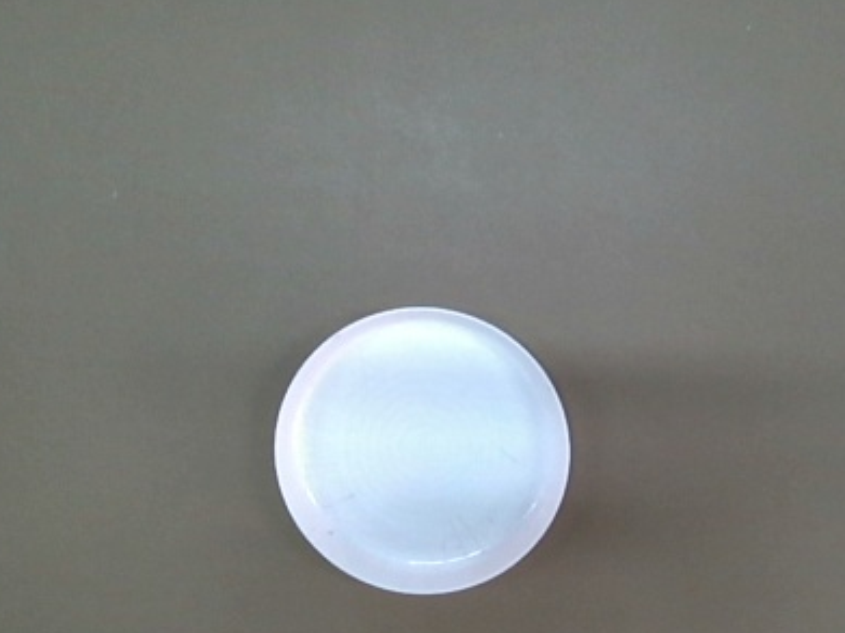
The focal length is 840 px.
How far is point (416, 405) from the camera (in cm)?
53.3
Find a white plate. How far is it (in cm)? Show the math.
Location: (422, 428)
Endpoints: (290, 385), (551, 515)
Apparent size = sqrt((551 - 290)^2 + (515 - 385)^2) = 292 px
Actual size: about 18.3 cm
Distance = focal length * actual size / apparent size = 840 * 18.3 / 292 = 52.6 cm
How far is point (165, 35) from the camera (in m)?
0.50
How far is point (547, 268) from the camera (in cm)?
52.2
